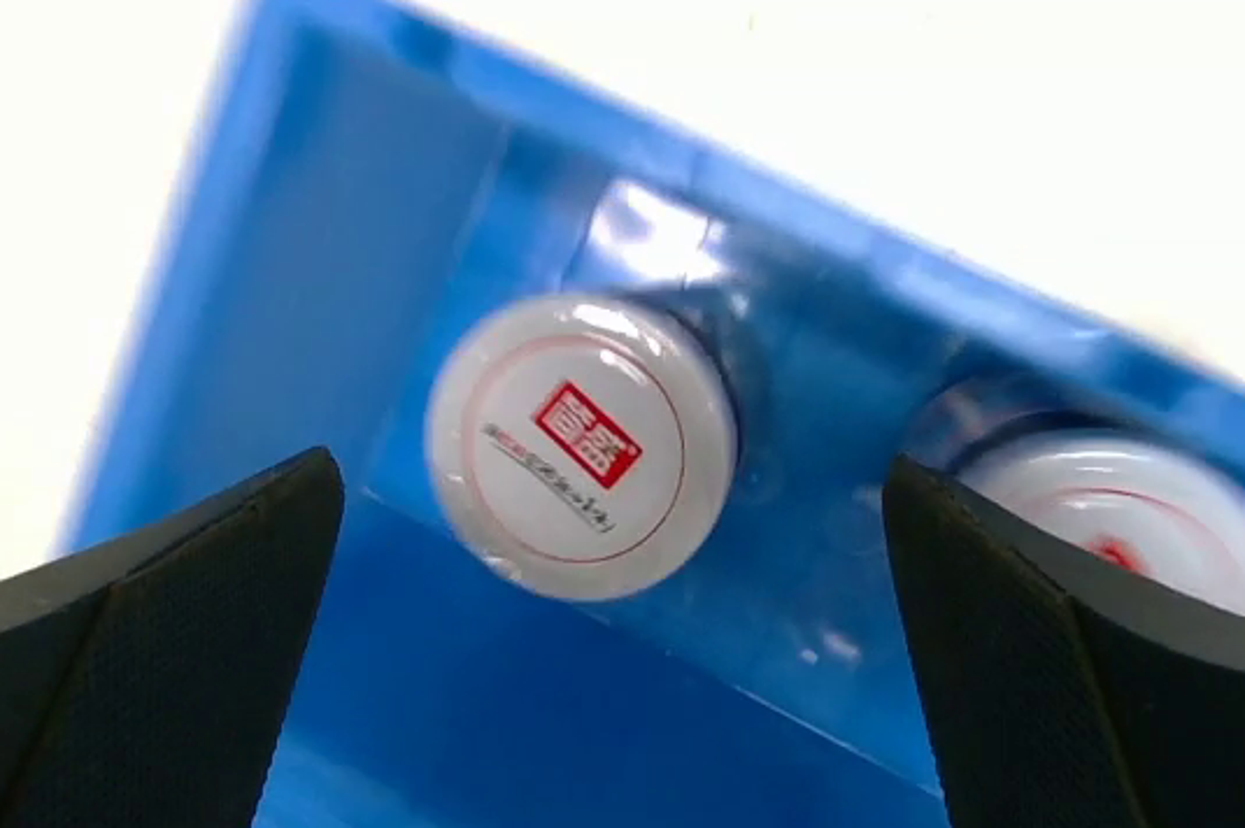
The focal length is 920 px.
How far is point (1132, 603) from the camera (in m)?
0.085
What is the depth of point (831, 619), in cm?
27.3
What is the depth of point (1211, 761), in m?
0.063
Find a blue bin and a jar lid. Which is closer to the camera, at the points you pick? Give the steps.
Blue bin: pixel (689, 745), depth ≈ 25.0 cm
Jar lid: pixel (582, 419), depth ≈ 18.1 cm
Comparison: 18.1 < 25.0
Answer: jar lid
